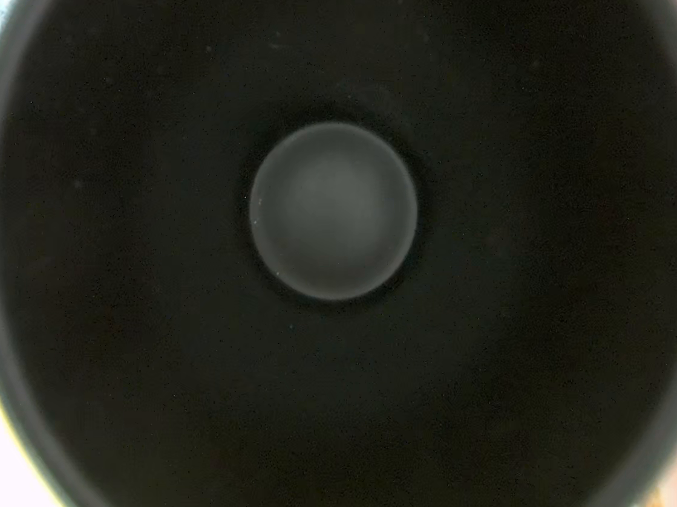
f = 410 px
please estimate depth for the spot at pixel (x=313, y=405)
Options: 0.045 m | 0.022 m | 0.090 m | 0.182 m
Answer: 0.090 m
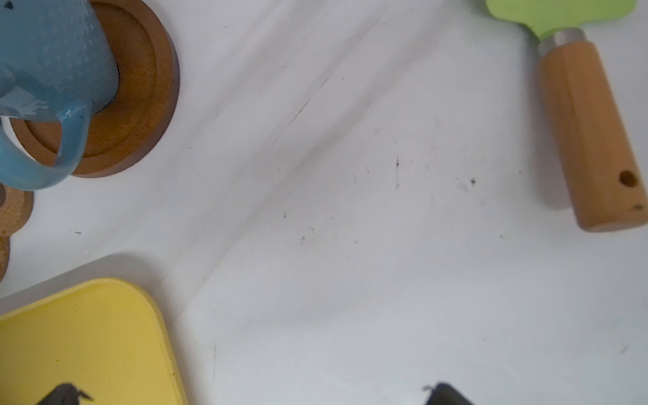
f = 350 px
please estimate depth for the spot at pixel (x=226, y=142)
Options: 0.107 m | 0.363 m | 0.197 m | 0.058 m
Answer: 0.197 m
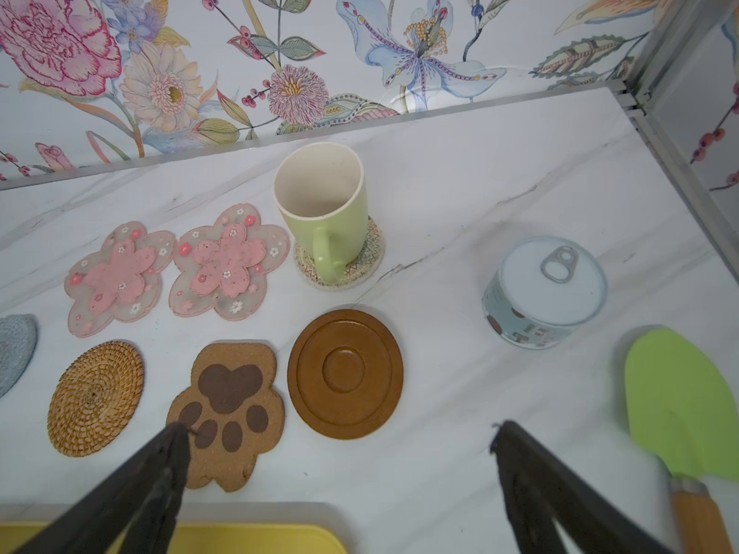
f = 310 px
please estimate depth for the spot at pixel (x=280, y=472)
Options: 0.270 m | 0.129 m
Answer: 0.270 m
